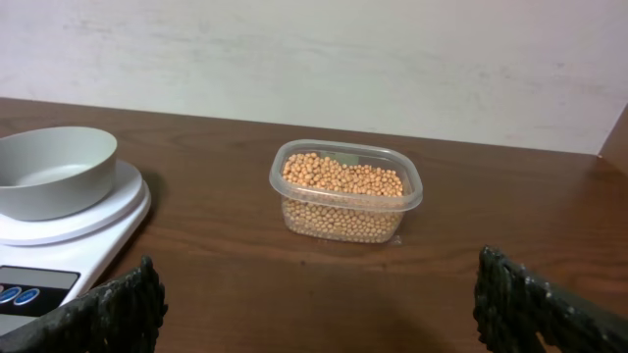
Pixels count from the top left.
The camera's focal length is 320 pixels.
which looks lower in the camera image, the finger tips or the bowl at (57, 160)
The finger tips are lower in the camera image.

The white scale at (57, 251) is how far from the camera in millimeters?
Approximately 277 millimetres.

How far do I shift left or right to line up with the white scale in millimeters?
Close to 224 millimetres to the left.

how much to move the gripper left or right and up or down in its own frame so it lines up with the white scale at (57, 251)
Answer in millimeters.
You'd move 224 millimetres to the left and 105 millimetres down.

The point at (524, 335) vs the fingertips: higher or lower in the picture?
In the picture, the point at (524, 335) appears lower than the fingertips.

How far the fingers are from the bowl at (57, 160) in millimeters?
Close to 376 millimetres.

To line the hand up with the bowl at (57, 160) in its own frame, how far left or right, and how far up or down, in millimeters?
The alignment correction needed for the bowl at (57, 160) in the end effector's frame is 278 millimetres to the left and 57 millimetres down.

